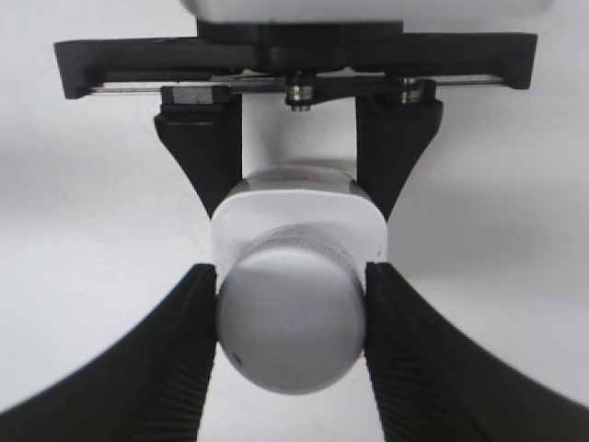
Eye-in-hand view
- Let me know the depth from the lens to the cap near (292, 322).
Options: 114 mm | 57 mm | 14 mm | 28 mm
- 114 mm
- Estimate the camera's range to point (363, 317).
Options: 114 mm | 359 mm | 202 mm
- 114 mm
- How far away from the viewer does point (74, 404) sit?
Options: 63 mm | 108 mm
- 63 mm
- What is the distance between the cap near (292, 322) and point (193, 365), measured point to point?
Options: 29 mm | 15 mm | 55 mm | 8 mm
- 29 mm
